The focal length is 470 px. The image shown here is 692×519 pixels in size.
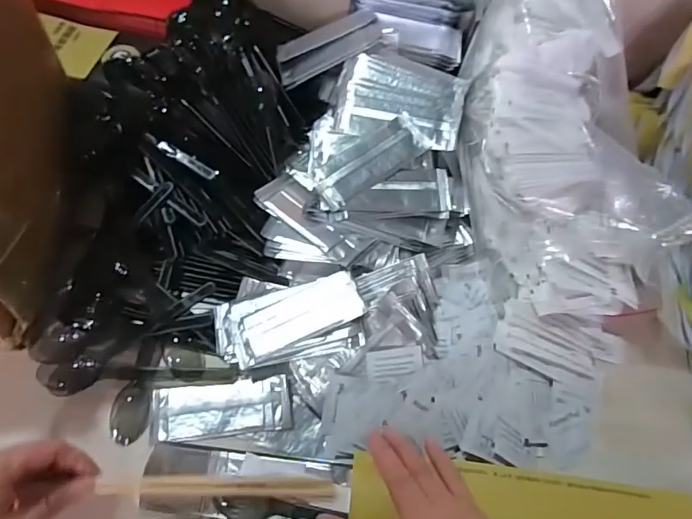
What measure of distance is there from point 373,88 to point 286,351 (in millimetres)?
285

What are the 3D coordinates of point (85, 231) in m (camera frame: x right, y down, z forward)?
(-0.264, -0.028, 0.477)

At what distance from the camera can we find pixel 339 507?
36.4cm

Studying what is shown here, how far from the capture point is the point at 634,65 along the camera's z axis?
583 mm

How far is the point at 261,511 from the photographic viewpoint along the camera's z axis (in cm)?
37.6

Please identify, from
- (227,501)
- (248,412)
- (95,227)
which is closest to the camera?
(227,501)

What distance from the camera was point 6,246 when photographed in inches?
14.36

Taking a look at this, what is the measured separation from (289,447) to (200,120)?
0.332 m

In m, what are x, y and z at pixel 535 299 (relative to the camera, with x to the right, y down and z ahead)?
(0.181, 0.038, 0.456)

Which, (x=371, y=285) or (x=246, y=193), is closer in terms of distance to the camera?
(x=371, y=285)

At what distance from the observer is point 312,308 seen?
0.439 meters

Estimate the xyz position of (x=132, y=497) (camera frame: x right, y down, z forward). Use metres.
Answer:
(-0.178, 0.198, 0.392)

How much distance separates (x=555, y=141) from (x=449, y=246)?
0.144m

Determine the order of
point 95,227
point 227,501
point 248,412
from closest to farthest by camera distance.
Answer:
point 227,501 < point 248,412 < point 95,227

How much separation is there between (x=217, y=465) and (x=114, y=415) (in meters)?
0.104

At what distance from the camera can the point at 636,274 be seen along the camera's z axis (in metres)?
0.453

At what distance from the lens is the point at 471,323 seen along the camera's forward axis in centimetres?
45.5

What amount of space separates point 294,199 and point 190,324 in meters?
0.159

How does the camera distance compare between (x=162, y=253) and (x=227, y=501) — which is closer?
(x=227, y=501)

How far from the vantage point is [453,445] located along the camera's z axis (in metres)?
0.419

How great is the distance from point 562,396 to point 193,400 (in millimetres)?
343

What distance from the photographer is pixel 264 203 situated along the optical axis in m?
0.476

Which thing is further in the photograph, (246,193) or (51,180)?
(246,193)
